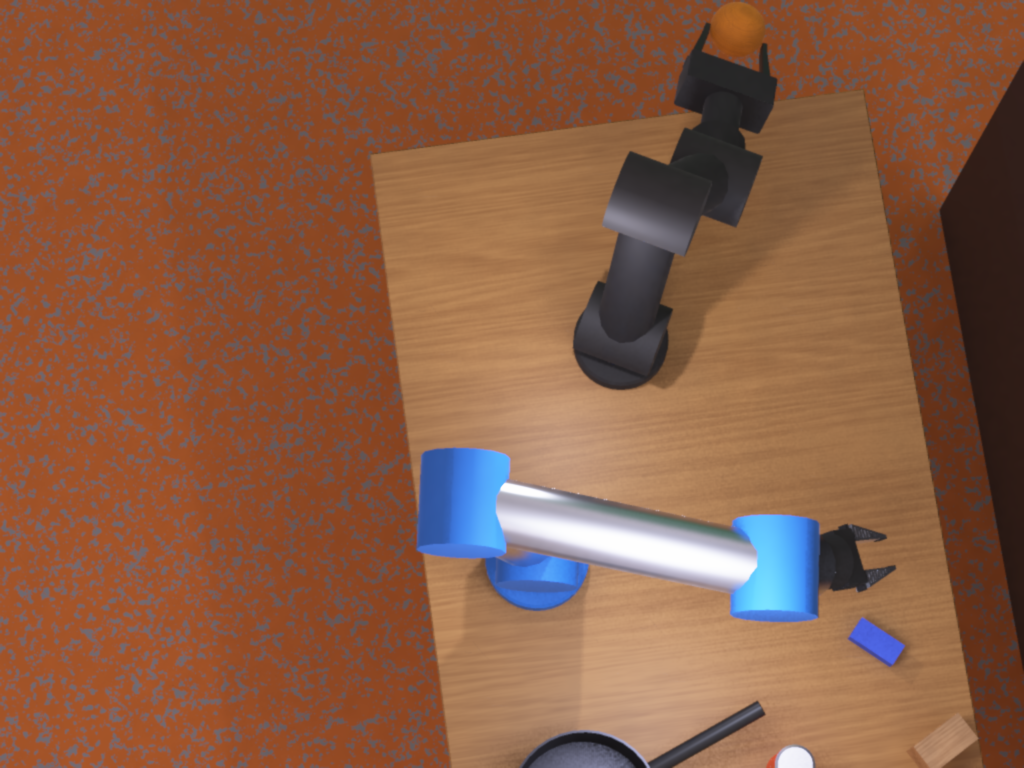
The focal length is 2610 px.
Which of the block at (876, 642) or pixel (797, 55) is the shorter distance from the camera? the block at (876, 642)
What depth does the camera see pixel (765, 50) at? Report lengths in m. 3.63 metres
I'd like the distance from the camera to pixel (622, 404). Report lengths in m. 3.65 metres
Work out how far pixel (445, 571) is from the camera's viewpoint. Report lengths in m. 3.60 metres
quick check: pixel (466, 188) or pixel (275, 108) closer to cam? pixel (466, 188)
What's the distance from my viewpoint to pixel (983, 727)? Report lengths in m. 4.30 metres
